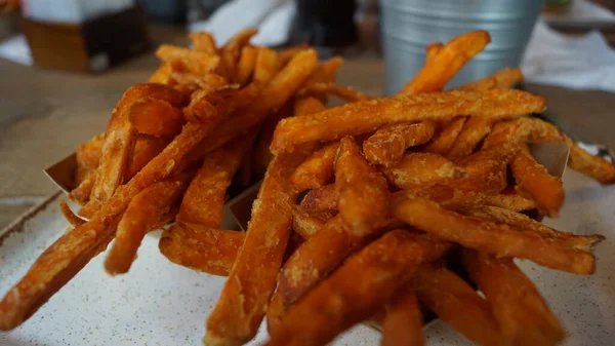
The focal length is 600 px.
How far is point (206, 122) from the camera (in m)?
0.196
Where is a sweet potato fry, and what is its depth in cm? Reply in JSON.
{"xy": [400, 113], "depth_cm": 18.9}
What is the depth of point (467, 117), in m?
0.205
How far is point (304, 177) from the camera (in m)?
0.184
